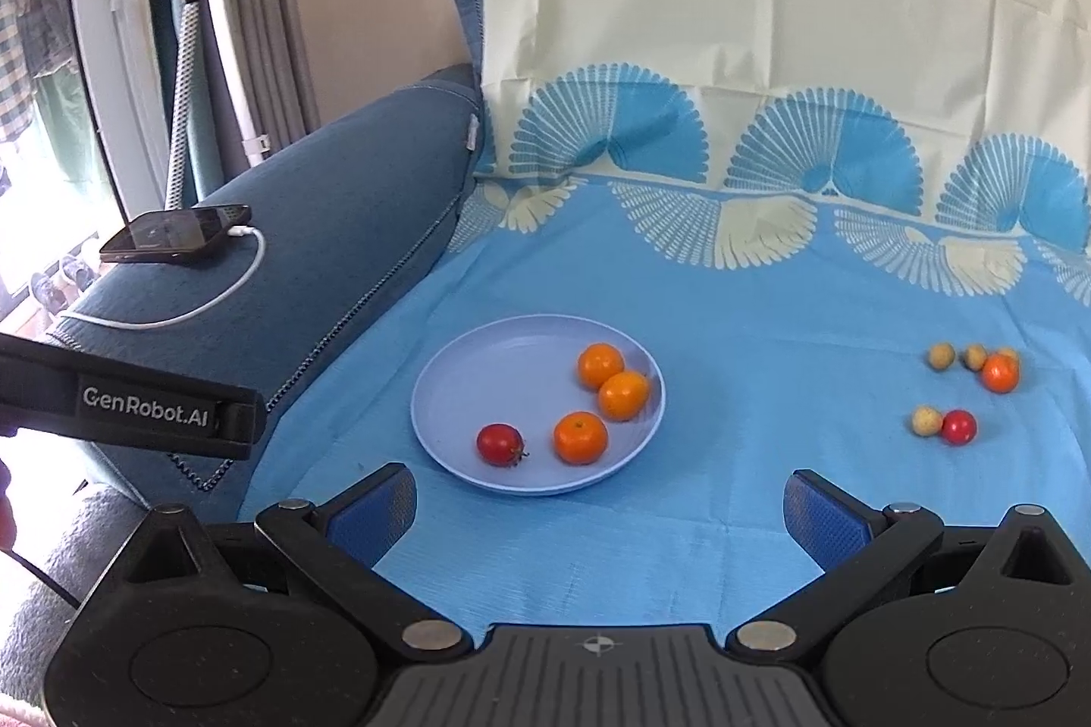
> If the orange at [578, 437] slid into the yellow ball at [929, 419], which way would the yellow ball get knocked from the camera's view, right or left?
right
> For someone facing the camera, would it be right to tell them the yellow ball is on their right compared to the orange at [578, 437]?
no
